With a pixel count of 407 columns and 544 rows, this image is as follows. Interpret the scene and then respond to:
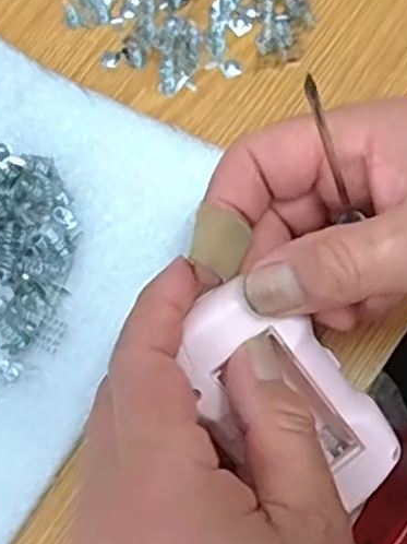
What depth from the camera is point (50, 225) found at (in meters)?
0.284

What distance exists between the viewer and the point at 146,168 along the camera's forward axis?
301mm

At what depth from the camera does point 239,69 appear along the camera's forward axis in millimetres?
328

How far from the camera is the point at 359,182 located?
22.7 centimetres

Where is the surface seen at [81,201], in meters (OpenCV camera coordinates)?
(-0.051, -0.029, 0.298)

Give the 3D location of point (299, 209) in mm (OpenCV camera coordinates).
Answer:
(33, -21, 246)

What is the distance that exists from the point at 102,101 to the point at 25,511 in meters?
0.172

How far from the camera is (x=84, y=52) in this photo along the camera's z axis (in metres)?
0.333

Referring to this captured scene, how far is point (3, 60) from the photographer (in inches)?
12.63

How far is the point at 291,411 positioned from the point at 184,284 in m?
0.052

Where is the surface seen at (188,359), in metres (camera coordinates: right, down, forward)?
(-0.005, 0.028, 0.228)

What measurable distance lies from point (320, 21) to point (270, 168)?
0.135 metres

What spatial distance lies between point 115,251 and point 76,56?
103 mm

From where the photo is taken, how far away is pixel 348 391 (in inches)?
9.41

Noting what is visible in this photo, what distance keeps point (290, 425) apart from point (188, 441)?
0.034 meters

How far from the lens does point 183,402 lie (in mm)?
198

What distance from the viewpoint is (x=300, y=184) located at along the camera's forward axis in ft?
0.762
